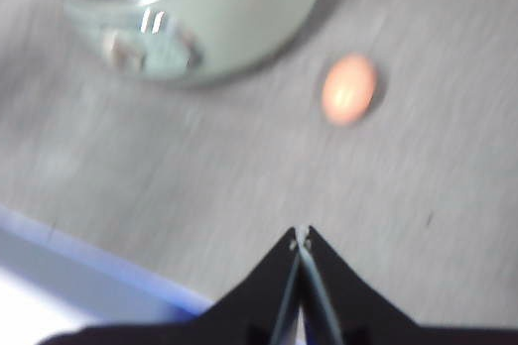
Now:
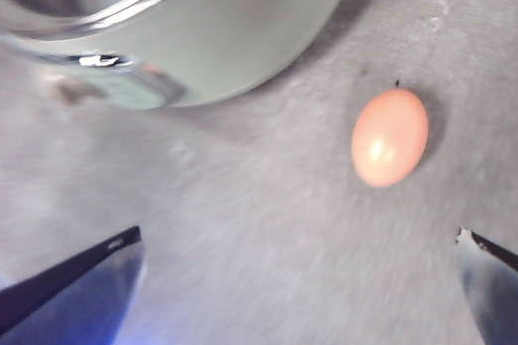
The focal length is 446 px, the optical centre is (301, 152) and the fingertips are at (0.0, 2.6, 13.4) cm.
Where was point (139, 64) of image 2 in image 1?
[179, 25]
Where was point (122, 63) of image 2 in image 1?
[168, 23]
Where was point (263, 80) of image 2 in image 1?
[259, 57]
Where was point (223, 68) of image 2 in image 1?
[237, 39]
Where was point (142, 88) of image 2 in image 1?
[174, 48]
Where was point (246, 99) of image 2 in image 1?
[244, 78]
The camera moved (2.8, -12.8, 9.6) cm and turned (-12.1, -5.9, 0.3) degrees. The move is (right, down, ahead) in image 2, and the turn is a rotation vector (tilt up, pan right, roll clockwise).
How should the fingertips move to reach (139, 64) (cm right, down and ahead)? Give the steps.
In image 1: (179, 25)
Lens distortion: small
Corrected for the turn = (179, 25) rotated by (12.1, 5.9, -0.3) degrees = (218, -80)
Shift in y = -80 - 64 = -144 px
Pixels from centre = -80 - 152 = -232 px
Depth = (focal length · move down - pixels from centre · move ahead) / shift = (446 · (-12.8) - (-232) · 9.6) / (-144) = (-5708.8 - (-2227.2)) / (-144) = -3481.6 / (-144) = 24.2 cm
Right of the camera = (x - centre x) · depth / focal length = (139 - 301) · 24.2 / 446 = -8.8 cm
Down from the camera = (y - centre y) · depth / focal length = (64 - 152) · 24.2 / 446 = -4.8 cm
Offset = (right, down, depth) - fingertips = (-8.8, -4.8, 24.2) - (0.0, 2.6, 13.4) = (-8.8, -7.4, 10.8) cm
Would the fingertips close on that exact spot? no
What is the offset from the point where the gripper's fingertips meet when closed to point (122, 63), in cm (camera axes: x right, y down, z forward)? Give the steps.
In image 1: (168, 23)
Lens distortion: small
Corrected for the turn = (168, 23) rotated by (12.1, 5.9, -0.3) degrees = (206, -82)
Shift in y = -82 - 63 = -145 px
Pixels from centre = -82 - 152 = -234 px
Depth = (focal length · move down - pixels from centre · move ahead) / shift = (446 · (-12.8) - (-234) · 9.6) / (-145) = (-5708.8 - (-2246.4)) / (-145) = -3462.4 / (-145) = 23.9 cm
Right of the camera = (x - centre x) · depth / focal length = (122 - 301) · 23.9 / 446 = -9.6 cm
Down from the camera = (y - centre y) · depth / focal length = (63 - 152) · 23.9 / 446 = -4.8 cm
Offset = (right, down, depth) - fingertips = (-9.6, -4.8, 23.9) - (0.0, 2.6, 13.4) = (-9.6, -7.4, 10.5) cm
Would the fingertips close on that exact spot? no
